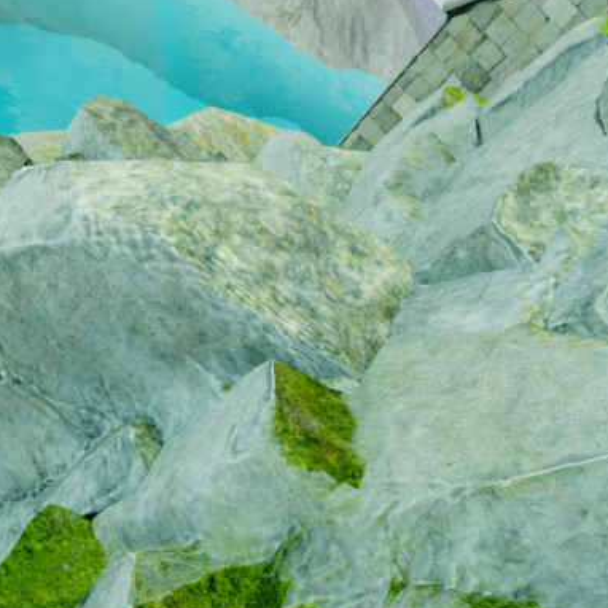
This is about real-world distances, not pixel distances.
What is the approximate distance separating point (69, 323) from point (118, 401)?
0.73 metres

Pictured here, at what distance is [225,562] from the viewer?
2627 millimetres

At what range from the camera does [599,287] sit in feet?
10.2

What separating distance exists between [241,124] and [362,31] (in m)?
23.2

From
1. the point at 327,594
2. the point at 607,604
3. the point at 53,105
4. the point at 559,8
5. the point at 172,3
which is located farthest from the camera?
the point at 172,3

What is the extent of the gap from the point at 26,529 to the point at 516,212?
4.00 m

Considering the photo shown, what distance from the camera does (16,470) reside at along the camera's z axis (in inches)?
174

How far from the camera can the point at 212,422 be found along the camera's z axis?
126 inches

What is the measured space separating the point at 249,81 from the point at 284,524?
33.3m

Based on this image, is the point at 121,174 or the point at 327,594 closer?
the point at 327,594

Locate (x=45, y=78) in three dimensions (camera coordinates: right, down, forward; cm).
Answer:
(-912, -782, 1769)

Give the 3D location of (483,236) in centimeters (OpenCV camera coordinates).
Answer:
(119, -44, 369)

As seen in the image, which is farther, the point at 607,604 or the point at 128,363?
the point at 128,363

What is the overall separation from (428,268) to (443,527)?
7.38 feet

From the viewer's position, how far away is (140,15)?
28.5m

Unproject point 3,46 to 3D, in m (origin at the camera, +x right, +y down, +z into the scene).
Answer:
(-11.15, -9.43, 18.61)

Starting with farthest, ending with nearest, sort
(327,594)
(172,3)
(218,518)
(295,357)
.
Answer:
(172,3) → (295,357) → (218,518) → (327,594)

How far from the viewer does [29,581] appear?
2962 mm

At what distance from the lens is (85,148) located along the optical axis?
897 cm

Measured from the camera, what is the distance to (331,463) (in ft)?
8.56

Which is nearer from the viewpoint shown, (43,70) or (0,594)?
(0,594)

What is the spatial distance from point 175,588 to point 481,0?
11170 millimetres

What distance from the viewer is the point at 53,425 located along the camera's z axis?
401cm
